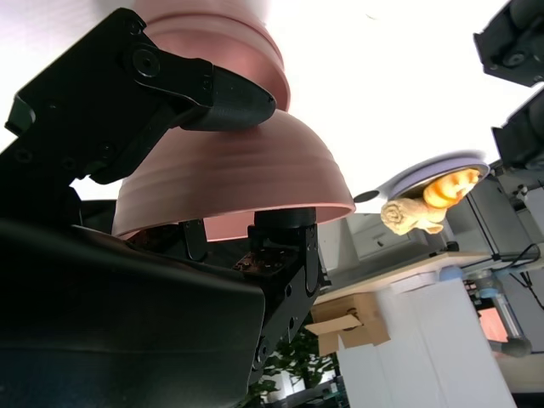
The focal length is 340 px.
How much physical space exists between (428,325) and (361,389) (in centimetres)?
66.0

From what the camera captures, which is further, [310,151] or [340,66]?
[340,66]

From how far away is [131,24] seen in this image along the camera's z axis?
82 mm

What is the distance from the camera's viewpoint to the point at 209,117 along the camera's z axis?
97 mm

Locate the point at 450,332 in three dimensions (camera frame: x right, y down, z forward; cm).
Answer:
(95.1, 68.0, 178.7)

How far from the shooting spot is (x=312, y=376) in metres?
3.65

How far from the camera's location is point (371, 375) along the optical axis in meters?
2.09

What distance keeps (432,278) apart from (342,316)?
1.779 feet

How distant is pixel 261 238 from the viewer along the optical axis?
145mm

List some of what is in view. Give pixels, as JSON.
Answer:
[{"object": "bowl wall", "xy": [229, 178]}]

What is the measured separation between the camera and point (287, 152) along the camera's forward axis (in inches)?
4.96

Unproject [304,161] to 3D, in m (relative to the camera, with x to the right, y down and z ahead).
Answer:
(0.012, -0.017, 0.128)

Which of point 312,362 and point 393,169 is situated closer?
point 393,169

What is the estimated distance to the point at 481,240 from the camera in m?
1.68

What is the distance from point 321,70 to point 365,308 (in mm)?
1881

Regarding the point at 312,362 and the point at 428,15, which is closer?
the point at 428,15

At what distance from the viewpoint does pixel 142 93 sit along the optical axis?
0.08m

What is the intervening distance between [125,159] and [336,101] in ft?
1.13
